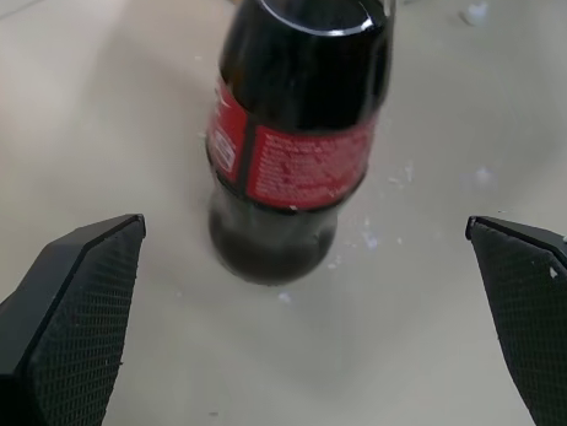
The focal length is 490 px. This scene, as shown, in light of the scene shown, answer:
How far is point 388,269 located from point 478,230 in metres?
0.120

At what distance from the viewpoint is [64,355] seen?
6.5 cm

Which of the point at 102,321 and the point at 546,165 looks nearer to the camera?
the point at 102,321

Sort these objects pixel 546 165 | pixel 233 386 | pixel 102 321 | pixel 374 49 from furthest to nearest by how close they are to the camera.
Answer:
pixel 546 165, pixel 233 386, pixel 374 49, pixel 102 321

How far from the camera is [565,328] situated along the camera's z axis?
0.074 meters

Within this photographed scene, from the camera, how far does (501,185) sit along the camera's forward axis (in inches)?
9.89

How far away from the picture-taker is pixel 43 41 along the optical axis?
254 millimetres

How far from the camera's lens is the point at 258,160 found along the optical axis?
0.461ft

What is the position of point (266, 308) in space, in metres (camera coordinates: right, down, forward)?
(-0.007, 0.040, 0.206)

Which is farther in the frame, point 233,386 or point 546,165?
point 546,165

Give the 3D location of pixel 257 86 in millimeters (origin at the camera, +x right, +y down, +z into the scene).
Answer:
(-7, -34, 127)

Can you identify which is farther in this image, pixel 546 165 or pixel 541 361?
pixel 546 165

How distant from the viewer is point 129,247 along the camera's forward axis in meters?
0.096

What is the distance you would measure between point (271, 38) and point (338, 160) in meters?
0.041

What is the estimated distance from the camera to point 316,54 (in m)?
0.119

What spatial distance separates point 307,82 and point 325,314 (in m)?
0.115

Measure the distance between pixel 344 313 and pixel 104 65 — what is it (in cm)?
17.8

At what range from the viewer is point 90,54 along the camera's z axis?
254 millimetres

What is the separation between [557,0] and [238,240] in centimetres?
29.0

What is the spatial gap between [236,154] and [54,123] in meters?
0.134

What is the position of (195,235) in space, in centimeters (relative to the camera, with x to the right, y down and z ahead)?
(-3.9, 1.0, 21.5)

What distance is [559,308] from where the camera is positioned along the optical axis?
76 mm

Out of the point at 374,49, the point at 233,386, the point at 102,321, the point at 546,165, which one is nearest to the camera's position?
the point at 102,321
